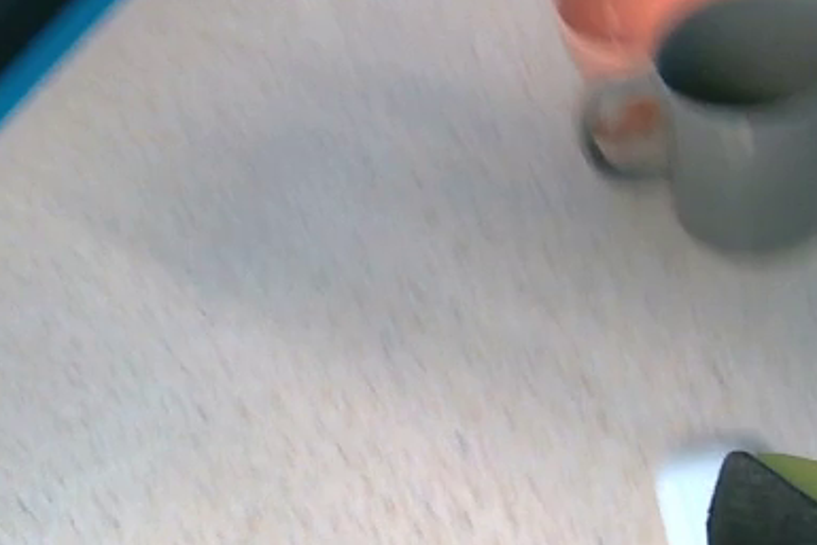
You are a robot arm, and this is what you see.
In the left-right direction, how far is the grey mug from the fingers? In m, please. Just the number. Positive means right.
0.188

How deep is the grey mug relative to the fingertips, in the gripper's pointing direction? In m, please. Just the number.
0.301

